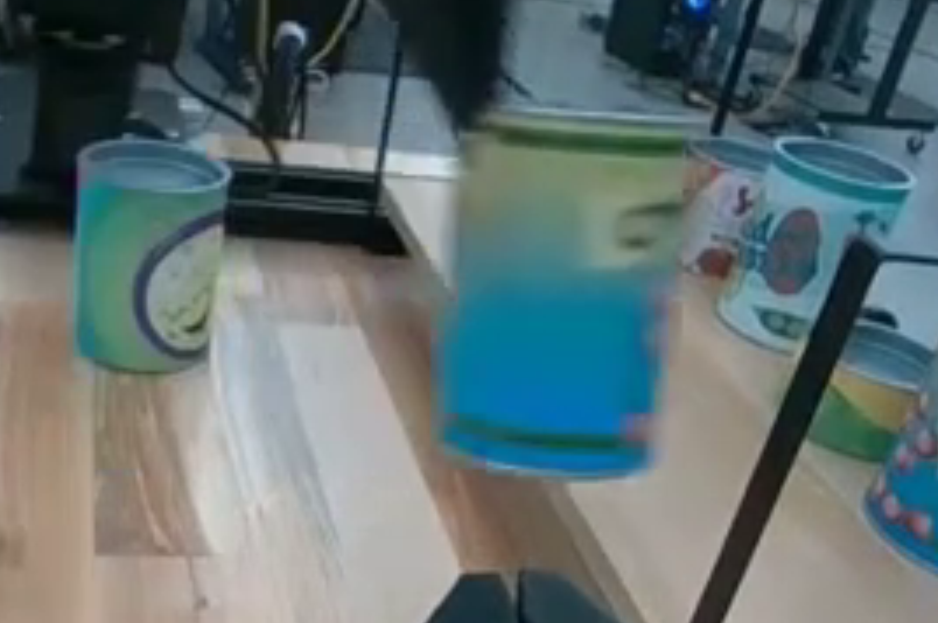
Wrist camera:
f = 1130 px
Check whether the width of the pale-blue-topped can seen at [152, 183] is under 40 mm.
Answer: No.
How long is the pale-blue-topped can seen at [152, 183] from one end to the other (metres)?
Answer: 0.104 m.
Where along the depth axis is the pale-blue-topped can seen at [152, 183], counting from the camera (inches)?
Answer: 18.8 in.
